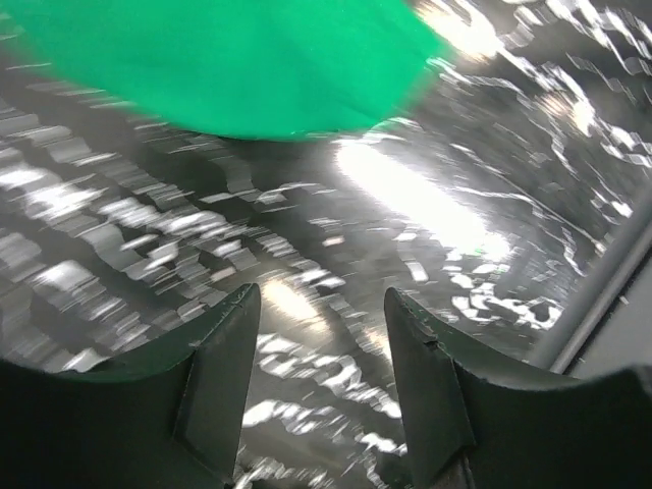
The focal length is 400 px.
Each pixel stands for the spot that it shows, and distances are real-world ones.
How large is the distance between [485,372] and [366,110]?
252mm

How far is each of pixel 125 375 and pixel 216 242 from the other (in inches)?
9.74

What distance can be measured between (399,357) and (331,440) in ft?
0.817

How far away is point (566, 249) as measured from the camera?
1.069 feet

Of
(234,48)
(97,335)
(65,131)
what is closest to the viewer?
(234,48)

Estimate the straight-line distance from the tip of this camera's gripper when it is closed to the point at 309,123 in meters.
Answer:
0.174

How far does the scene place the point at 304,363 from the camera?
326 mm

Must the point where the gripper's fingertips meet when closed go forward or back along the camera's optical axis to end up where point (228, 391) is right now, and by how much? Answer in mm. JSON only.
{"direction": "back", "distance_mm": 44}

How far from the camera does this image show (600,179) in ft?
1.045

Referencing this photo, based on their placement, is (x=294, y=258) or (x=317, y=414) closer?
(x=294, y=258)

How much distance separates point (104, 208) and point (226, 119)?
11.5 cm

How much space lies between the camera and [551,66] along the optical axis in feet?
0.993

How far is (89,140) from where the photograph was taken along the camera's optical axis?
28.9cm

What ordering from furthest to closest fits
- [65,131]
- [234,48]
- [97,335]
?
[97,335] → [65,131] → [234,48]

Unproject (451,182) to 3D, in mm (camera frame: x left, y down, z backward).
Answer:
(-98, -51, -311)

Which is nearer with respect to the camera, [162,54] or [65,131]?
[162,54]

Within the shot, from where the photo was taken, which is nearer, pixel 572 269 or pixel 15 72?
pixel 15 72

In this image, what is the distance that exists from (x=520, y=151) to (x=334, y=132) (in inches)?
5.80

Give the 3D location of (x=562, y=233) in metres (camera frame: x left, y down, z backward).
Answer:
(-0.193, -0.012, -0.324)

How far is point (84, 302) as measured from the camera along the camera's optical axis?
0.307 m

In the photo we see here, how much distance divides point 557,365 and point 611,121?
0.205m

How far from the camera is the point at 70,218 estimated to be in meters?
0.297

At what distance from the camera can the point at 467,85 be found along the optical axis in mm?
301

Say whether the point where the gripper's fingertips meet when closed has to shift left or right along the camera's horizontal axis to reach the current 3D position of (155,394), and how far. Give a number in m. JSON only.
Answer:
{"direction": "left", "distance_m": 0.024}

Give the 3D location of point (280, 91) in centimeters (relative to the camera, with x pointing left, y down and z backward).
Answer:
(3.3, -11.0, -27.7)

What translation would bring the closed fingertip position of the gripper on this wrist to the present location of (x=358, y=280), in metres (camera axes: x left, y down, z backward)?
(-0.026, 0.007, -0.169)

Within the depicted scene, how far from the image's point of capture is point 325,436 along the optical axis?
337 mm
